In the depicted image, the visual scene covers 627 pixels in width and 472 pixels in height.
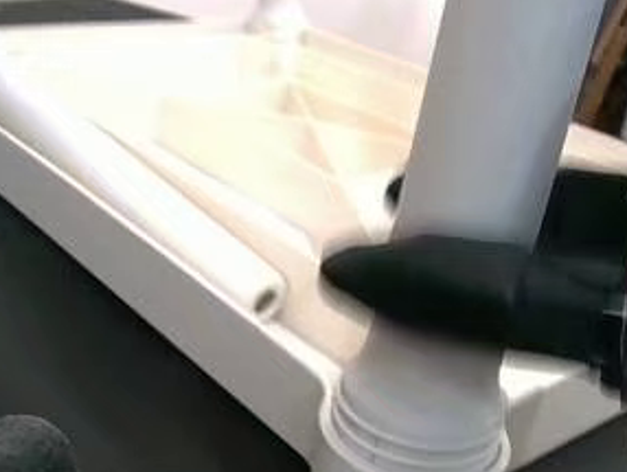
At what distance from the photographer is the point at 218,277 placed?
0.34 m

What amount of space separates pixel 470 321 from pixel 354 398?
5.6 centimetres

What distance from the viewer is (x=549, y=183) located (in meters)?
0.23

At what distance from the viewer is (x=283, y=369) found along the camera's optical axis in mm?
302

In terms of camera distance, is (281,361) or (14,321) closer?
(281,361)

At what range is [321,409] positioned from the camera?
26.9 centimetres

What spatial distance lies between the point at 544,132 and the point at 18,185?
28.3 centimetres

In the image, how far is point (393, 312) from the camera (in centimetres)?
22.9

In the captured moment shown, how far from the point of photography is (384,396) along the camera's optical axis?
0.25 m

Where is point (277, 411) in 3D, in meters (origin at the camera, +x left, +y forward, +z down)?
(0.013, 0.307, 0.061)

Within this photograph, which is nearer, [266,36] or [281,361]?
[281,361]

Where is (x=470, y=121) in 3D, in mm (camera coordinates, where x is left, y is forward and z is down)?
(-38, 223, -27)

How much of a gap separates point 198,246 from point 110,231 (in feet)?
0.14

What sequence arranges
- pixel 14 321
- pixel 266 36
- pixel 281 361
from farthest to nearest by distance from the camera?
pixel 266 36 → pixel 14 321 → pixel 281 361

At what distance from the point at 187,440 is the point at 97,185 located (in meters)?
0.14

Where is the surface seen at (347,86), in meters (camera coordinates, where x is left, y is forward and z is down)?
(-0.022, 0.626, -0.100)

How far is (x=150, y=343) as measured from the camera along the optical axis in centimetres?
35.0

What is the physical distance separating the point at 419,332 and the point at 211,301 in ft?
0.37

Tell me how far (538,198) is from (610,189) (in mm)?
21

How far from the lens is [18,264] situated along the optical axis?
391mm

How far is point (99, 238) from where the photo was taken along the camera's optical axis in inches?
14.84

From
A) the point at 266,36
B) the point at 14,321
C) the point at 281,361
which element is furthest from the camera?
the point at 266,36
